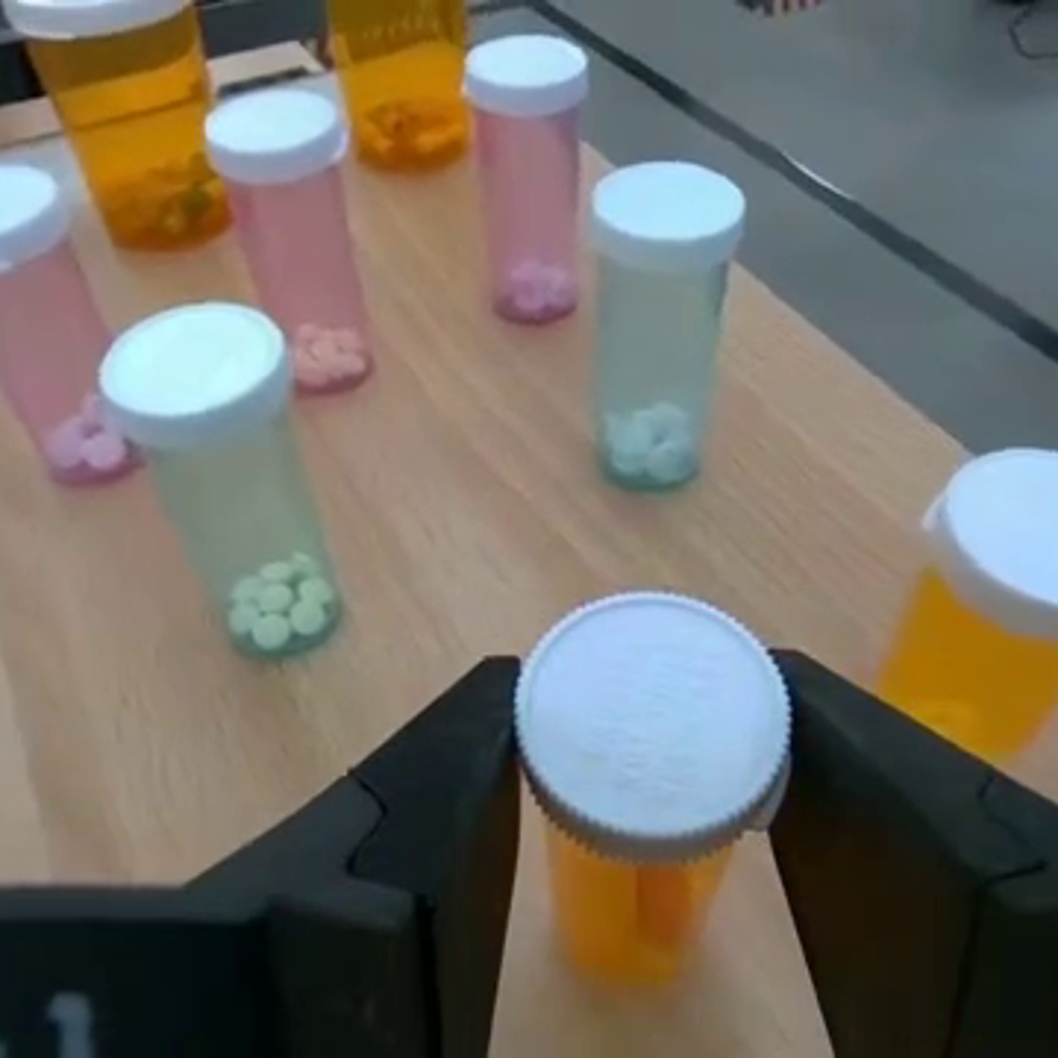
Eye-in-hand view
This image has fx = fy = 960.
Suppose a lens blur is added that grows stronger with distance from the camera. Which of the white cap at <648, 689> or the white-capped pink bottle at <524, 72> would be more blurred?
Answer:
The white-capped pink bottle.
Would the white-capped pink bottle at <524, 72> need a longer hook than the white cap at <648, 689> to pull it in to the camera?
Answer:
Yes.
